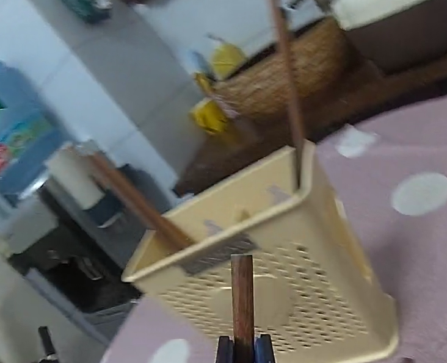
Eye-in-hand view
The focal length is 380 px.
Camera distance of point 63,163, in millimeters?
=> 883 mm
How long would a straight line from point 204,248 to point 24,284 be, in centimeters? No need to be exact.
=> 110 cm
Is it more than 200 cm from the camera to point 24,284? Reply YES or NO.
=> NO
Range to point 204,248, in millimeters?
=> 211 mm
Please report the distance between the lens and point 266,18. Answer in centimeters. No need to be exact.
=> 114 cm
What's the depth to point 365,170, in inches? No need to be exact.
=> 18 in
